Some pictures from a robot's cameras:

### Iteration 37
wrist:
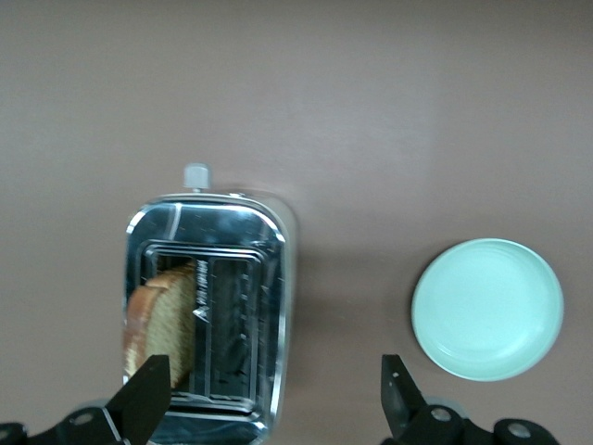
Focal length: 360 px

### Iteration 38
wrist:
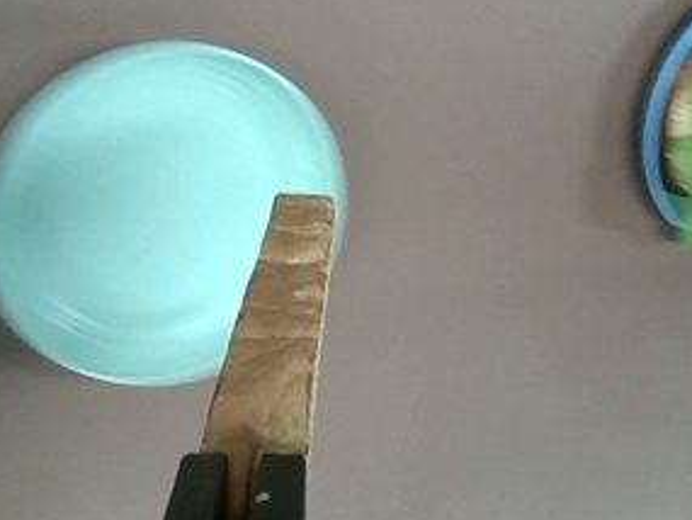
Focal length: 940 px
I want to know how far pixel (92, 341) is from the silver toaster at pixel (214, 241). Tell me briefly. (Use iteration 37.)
Best guess: 0.353 meters.

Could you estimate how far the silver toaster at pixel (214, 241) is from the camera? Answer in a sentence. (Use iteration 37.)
It's roughly 0.322 meters from the lens.

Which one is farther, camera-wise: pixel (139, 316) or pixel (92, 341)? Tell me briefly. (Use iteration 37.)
Pixel (92, 341), by depth.

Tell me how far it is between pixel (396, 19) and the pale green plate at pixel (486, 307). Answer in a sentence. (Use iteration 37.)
It's about 0.412 meters.

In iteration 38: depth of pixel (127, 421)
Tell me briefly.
Looks like 0.585 meters.

